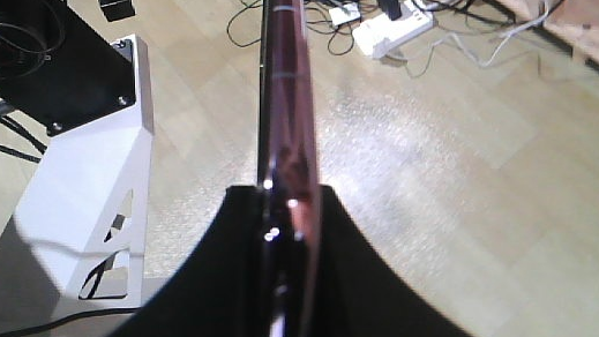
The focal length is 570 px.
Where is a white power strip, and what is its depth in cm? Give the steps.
Location: (377, 35)
Edges: (359, 47), (421, 10)
Apparent span = √((421 − 359)² + (47 − 10)²) = 72 px
Actual span ≈ 17.3 cm
Distance from the camera = focal length × actual span ÷ apparent span = 570 × 17.3 ÷ 72 = 137.0 cm
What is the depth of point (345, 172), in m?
1.277
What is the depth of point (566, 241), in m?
1.078
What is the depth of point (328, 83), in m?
1.410
